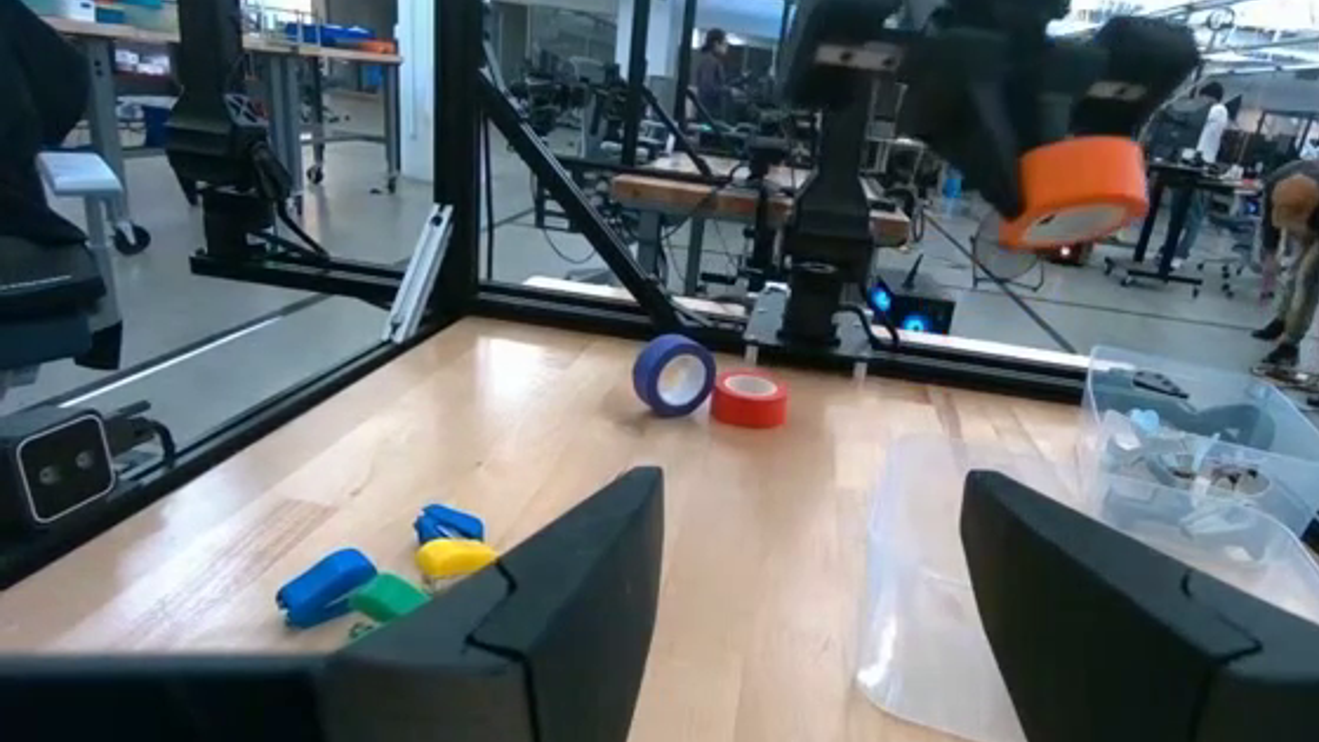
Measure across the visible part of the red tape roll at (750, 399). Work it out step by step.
Physical size ≈ 5.6 cm
Edges: (715, 393), (784, 407)
Size in pixels = sqrt((784 - 715)^2 + (407 - 393)^2) = 70 px
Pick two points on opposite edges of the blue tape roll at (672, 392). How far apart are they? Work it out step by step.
Physical size ≈ 6.0 cm
Edges: (646, 347), (701, 402)
Size in pixels = sqrt((701 - 646)^2 + (402 - 347)^2) = 78 px
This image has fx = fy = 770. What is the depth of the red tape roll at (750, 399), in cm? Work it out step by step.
Depth = focal length * physical size / size in pixels = 770 * 5.6 / 70 = 61.6 cm
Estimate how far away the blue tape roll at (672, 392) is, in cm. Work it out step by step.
Depth = focal length * physical size / size in pixels = 770 * 6.0 / 78 = 59.2 cm
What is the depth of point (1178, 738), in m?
0.060
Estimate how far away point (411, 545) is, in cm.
40.3
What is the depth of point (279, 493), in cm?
43.0
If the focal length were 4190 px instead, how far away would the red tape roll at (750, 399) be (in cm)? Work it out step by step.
Depth = focal length * physical size / size in pixels = 4190 * 5.6 / 70 = 335.2 cm
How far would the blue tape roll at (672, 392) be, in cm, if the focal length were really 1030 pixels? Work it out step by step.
Depth = focal length * physical size / size in pixels = 1030 * 6.0 / 78 = 79.2 cm
